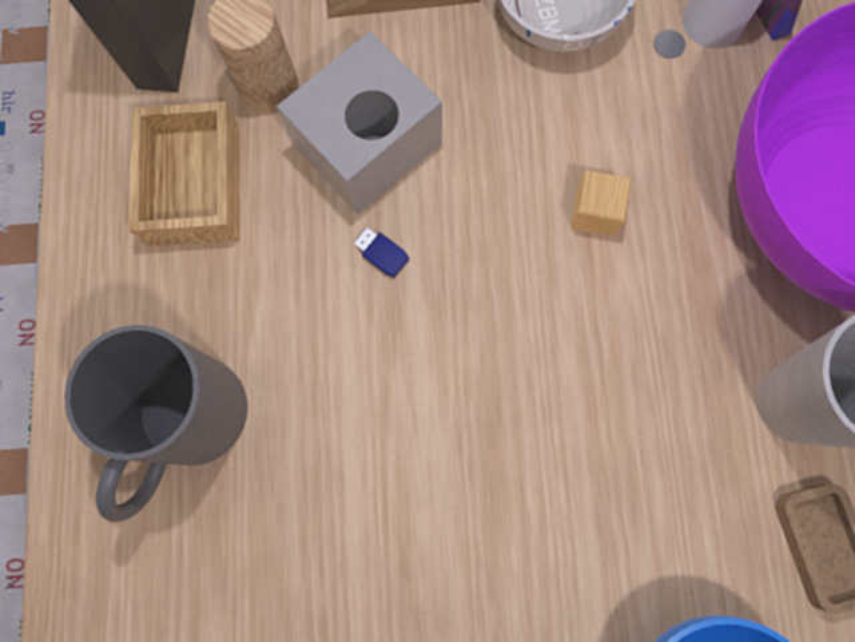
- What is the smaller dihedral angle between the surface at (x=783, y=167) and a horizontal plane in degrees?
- 0 deg
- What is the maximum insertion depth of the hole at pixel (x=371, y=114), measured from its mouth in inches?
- 2.3 inches
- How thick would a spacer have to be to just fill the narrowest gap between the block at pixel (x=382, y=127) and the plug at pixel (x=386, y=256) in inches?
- 0.5 inches
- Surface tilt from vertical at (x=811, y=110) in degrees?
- 49 deg
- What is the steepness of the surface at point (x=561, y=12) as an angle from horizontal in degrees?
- 0 deg
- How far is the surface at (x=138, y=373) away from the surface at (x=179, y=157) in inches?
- 6.3 inches
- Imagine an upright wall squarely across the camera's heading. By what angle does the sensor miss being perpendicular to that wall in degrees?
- 13 deg
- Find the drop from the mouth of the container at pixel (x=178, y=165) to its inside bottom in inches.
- 1.0 inches
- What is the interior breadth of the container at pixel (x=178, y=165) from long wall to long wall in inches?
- 2.1 inches
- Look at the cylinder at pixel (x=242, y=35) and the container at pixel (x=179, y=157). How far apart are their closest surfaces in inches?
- 0.6 inches
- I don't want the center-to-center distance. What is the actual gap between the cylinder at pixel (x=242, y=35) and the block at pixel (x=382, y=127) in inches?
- 1.1 inches
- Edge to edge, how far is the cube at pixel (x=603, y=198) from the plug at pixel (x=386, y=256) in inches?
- 4.5 inches
